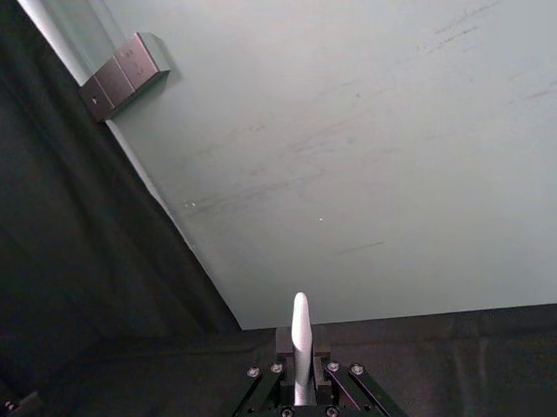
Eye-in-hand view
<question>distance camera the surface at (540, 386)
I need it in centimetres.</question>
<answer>I'd estimate 27.4 centimetres.</answer>
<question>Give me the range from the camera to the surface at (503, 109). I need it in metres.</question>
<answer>Around 0.539 metres.</answer>
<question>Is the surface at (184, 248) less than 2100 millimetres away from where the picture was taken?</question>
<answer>Yep</answer>
